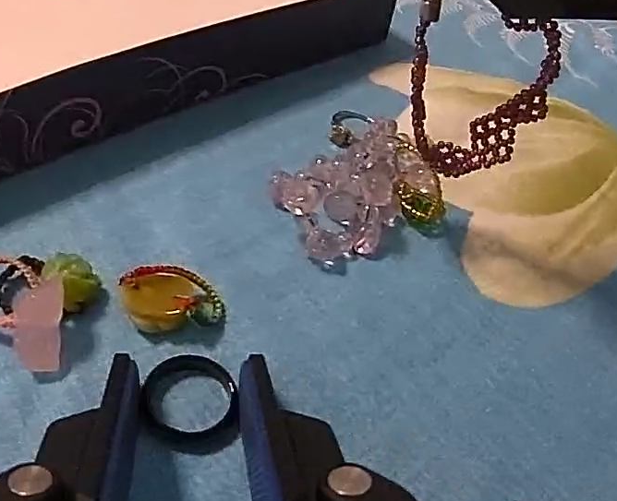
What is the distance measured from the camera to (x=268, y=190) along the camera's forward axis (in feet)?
0.57

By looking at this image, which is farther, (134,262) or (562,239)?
(562,239)

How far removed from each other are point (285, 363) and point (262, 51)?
0.382 feet

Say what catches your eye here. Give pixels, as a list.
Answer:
- purple beaded bracelet (465, 78)

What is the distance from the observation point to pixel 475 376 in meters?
0.14

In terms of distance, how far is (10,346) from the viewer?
0.12 m

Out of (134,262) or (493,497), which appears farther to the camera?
(134,262)

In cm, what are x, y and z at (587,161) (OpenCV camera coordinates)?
(12.1, -3.5, 21.9)

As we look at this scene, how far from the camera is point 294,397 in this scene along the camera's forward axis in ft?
0.43

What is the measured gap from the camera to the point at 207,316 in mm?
138

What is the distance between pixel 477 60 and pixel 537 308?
142mm

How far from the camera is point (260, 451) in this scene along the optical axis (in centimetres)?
9.5

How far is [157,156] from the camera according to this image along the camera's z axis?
173 mm

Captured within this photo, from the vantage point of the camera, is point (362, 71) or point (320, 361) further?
point (362, 71)

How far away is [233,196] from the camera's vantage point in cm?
16.8

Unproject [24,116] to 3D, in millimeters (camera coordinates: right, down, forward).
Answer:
(-79, -38, 144)

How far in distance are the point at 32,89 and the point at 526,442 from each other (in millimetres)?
164

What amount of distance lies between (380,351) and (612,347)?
81mm
